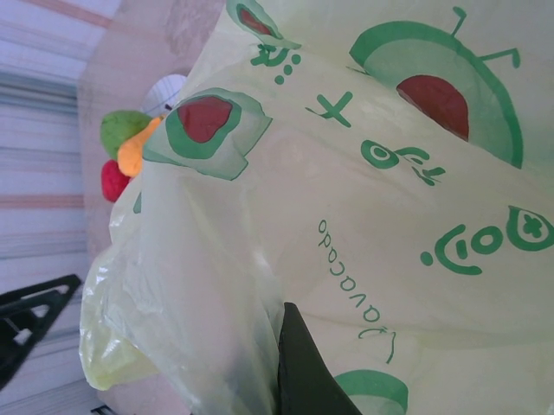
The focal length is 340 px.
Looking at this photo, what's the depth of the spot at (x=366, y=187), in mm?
210 mm
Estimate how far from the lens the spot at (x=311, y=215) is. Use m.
0.220 m
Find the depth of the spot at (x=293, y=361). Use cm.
7.0 cm
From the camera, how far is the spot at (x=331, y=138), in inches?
8.5 in
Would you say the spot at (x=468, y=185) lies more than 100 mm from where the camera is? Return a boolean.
true
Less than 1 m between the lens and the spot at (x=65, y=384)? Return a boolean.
true
